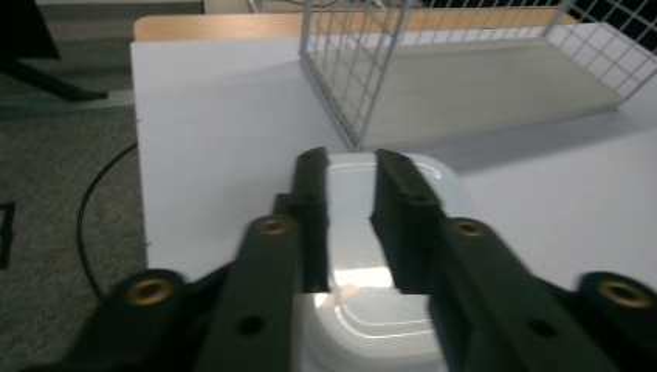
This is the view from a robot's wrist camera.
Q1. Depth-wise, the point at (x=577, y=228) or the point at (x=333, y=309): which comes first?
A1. The point at (x=333, y=309) sits closer.

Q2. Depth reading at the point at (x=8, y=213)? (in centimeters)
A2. 91.6 centimeters or so.

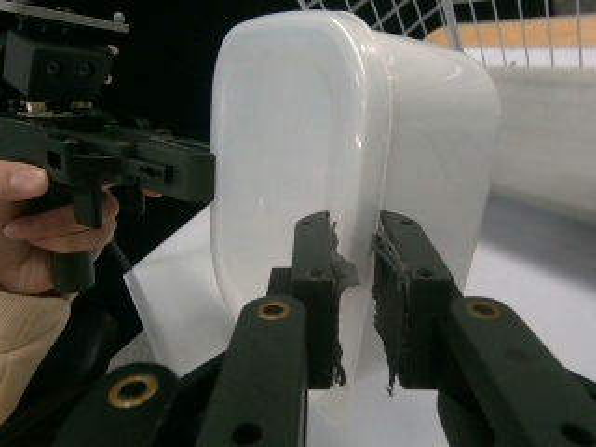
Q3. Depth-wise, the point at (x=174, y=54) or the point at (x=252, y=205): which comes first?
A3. The point at (x=252, y=205) sits closer.

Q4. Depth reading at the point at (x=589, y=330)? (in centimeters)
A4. 21.2 centimeters or so.

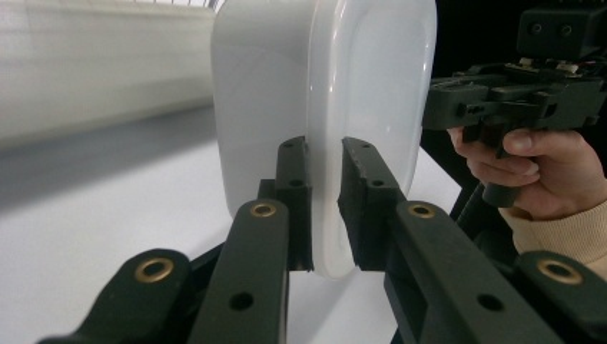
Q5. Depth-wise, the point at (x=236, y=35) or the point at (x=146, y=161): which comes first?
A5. The point at (x=236, y=35) sits closer.

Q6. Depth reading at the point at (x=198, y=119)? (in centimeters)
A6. 31.7 centimeters or so.

